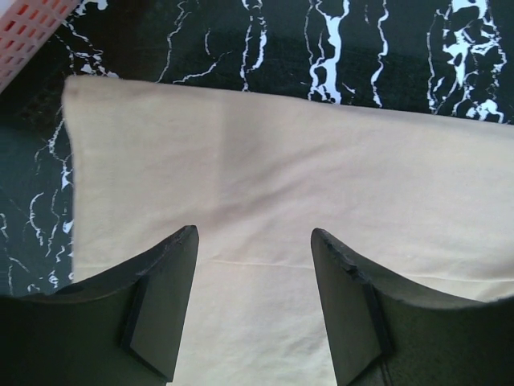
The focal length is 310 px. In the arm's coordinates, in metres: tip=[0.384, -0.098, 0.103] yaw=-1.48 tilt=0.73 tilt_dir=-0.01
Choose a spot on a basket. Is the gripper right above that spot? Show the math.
Basket: pixel (29, 22)
Going straight down, the gripper lands at: (244, 204)
Offset right in the image ~ -0.116 m
Offset up in the image ~ 0.105 m
Image right, in the arm's axes = (cos(yaw), sin(yaw)) = (cos(-1.48), sin(-1.48)) = (0.091, -0.996)
Image up, in the arm's axes = (-sin(yaw), cos(yaw)) = (0.996, 0.091)
Move = offset right * image right + offset up * image up = -0.116 * (0.091, -0.996) + 0.105 * (0.996, 0.091) = (0.094, 0.125) m
Goal = tip + move = (0.384, -0.098) + (0.094, 0.125) = (0.478, 0.027) m
Length of the move = sqrt(0.094**2 + 0.125**2) = 0.156 m
Lined up (within 0.02 m)? 0.156 >= 0.02, so no
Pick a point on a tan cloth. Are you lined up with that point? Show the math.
Tan cloth: pixel (258, 169)
Going straight down, the gripper lands at: (244, 204)
Offset right in the image ~ 0.010 m
Offset up in the image ~ 0.026 m
Image right, in the arm's axes = (cos(yaw), sin(yaw)) = (cos(-1.48), sin(-1.48)) = (0.091, -0.996)
Image up, in the arm's axes = (-sin(yaw), cos(yaw)) = (0.996, 0.091)
Move = offset right * image right + offset up * image up = 0.010 * (0.091, -0.996) + 0.026 * (0.996, 0.091) = (0.027, -0.008) m
Goal = tip + move = (0.384, -0.098) + (0.027, -0.008) = (0.411, -0.106) m
Length of the move = sqrt(0.027**2 + (-0.008)**2) = 0.028 m
Lined up (within 0.02 m)? 0.028 >= 0.02, so no
